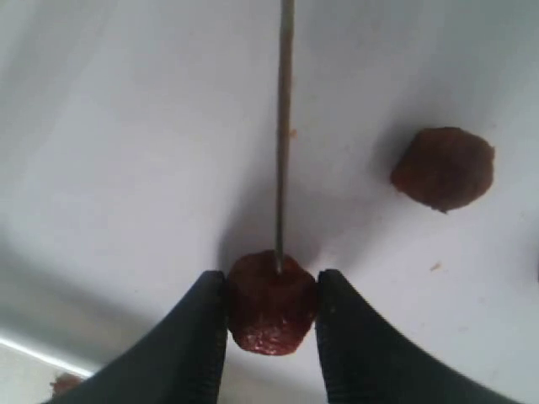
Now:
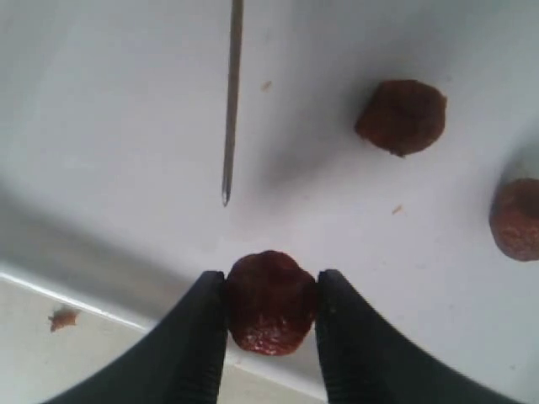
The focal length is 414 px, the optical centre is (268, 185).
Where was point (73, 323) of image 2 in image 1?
hidden
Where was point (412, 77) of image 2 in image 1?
[452, 124]
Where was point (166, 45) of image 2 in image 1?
[185, 91]
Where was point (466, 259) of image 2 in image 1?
[515, 324]
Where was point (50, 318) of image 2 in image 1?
[52, 384]
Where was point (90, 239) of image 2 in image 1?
[97, 299]
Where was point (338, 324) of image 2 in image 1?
on the gripper
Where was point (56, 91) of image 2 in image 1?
[66, 141]
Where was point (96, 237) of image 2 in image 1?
[103, 297]
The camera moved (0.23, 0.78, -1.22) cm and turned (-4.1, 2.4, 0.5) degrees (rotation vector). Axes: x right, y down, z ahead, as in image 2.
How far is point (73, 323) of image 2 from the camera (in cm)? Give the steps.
Same point in image 1: hidden, so can't triangulate
Depth ≈ 14.4 cm
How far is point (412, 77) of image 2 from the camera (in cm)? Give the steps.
Same point in image 1: (452, 124)
Lens distortion: small
Corrected for the turn = (452, 124) rotated by (4.1, -2.4, -0.5) degrees = (433, 93)
Parallax in x = 433 - 412 = 21 px
Pixels from centre = 433 - 268 = 165 px
Depth = (focal length × move right - pixels from centre × move ahead) / parallax = (414 × 0.23 - 165 × (-1.22)) / 21 = (95.22 - (-201.3)) / 21 = 296.52 / 21 = 14.1 cm
